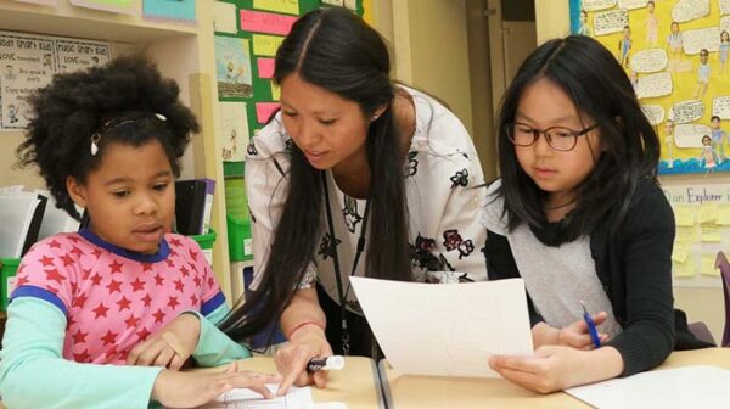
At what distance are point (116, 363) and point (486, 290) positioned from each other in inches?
23.8

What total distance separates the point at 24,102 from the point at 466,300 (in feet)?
5.09

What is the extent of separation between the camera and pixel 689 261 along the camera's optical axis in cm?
221

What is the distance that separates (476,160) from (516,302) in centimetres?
60

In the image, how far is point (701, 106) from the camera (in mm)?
2139

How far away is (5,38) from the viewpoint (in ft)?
6.15

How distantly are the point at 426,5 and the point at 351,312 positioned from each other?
1.84 m

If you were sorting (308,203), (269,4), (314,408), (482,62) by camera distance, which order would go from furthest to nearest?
(482,62) > (269,4) > (308,203) > (314,408)

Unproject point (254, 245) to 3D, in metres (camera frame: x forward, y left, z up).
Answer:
(1.49, 0.23, -0.08)

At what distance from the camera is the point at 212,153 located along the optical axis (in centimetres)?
212

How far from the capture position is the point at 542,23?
93.4 inches

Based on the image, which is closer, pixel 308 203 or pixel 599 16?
pixel 308 203

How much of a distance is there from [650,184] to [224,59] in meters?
1.61

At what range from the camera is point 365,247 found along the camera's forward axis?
54.1 inches

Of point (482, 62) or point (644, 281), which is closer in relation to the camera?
point (644, 281)

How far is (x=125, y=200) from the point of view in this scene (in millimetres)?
1114

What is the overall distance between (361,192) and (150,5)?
0.90 metres

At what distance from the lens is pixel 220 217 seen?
6.95ft

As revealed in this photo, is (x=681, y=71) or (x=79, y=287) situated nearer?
(x=79, y=287)

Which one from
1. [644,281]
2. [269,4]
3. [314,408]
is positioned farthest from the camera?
[269,4]

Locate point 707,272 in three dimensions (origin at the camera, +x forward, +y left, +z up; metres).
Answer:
(2.17, -1.03, -0.20)

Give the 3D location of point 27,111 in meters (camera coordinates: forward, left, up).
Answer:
(1.93, 0.90, 0.25)

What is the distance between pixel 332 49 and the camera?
1182mm
